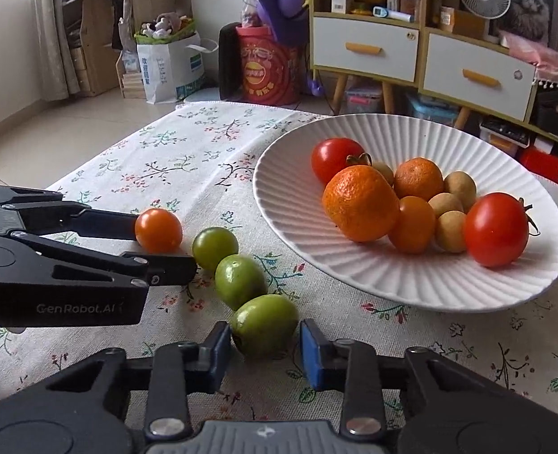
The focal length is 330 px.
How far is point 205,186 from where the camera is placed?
270 millimetres

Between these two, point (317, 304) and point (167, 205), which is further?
point (167, 205)

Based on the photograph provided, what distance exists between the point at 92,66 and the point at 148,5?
0.640 metres

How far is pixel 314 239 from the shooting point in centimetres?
16.7

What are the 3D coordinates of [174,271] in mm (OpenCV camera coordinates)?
(-57, 24, 175)

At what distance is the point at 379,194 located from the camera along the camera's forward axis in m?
0.163

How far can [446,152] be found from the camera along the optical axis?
0.825 ft

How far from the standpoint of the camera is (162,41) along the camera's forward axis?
1.251 m

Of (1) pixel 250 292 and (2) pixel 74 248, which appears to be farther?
(1) pixel 250 292

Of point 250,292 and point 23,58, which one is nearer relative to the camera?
point 250,292

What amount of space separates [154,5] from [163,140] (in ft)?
4.954

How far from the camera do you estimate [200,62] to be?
146.0cm

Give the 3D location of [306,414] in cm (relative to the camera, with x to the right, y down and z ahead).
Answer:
(1.3, 8.2, 13.0)

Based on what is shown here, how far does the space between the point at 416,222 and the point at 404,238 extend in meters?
0.012

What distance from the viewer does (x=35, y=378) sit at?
136 mm

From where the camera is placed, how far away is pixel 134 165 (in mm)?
313

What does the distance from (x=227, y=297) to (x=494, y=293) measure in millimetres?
132

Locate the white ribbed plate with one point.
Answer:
[401,283]
